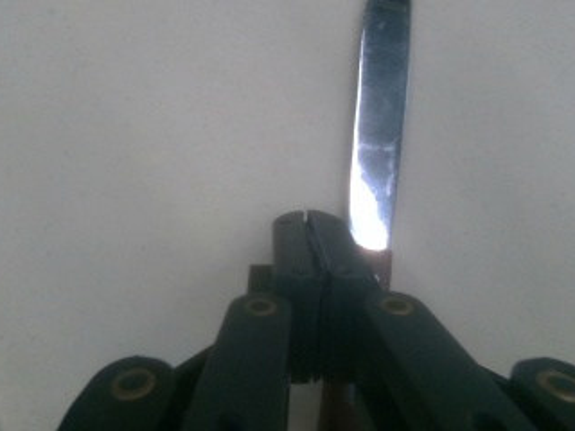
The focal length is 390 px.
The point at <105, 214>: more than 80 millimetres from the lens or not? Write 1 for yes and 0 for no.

1

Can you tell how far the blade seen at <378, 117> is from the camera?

126 millimetres from the camera.

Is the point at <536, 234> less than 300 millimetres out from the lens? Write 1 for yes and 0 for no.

1

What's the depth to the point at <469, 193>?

It's roughly 124 millimetres from the lens.

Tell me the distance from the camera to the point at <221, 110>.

The camera is 126 millimetres from the point at <221, 110>.

